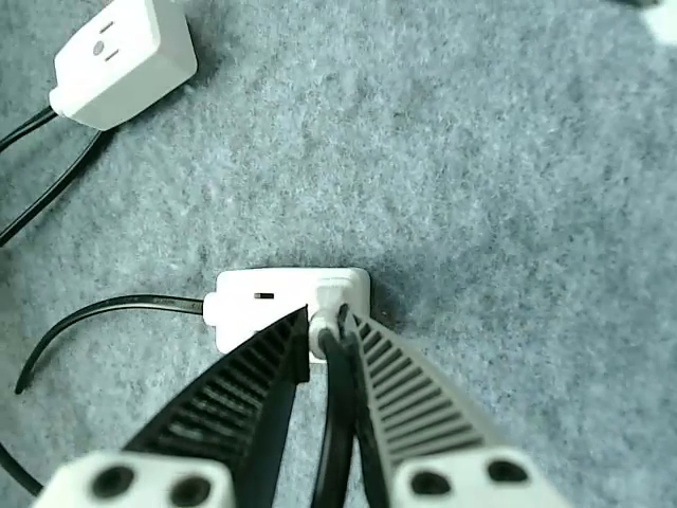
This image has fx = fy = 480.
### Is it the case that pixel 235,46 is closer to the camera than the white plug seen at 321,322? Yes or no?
No.

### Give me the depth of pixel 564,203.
Maybe 15.9 cm.

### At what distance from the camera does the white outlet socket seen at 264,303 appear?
I'd estimate 17.6 cm.

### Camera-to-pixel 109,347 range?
It's about 25.2 cm away.

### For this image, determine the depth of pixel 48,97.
28.5 cm, roughly.

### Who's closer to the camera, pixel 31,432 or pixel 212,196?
Pixel 212,196 is closer to the camera.

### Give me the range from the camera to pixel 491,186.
It's 16.7 cm away.

